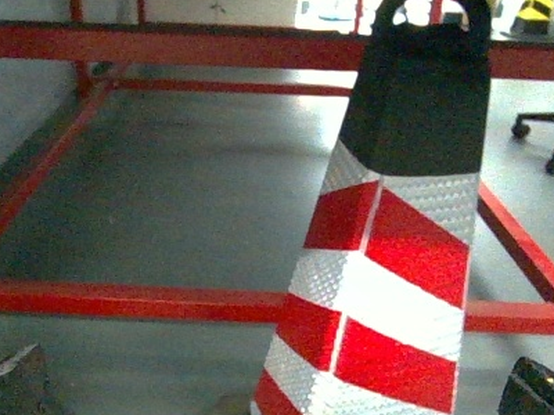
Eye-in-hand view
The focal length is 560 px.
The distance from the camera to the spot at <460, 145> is 490 millimetres.
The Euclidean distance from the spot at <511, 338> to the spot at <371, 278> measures 711 millimetres.
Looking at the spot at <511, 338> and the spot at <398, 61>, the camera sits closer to the spot at <398, 61>.
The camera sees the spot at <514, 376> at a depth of 103 millimetres.
